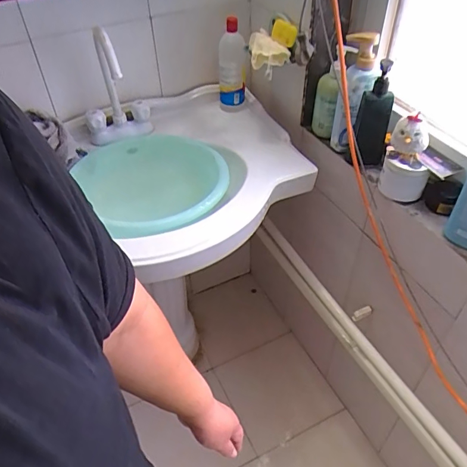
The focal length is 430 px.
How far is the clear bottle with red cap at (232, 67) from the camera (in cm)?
105.4
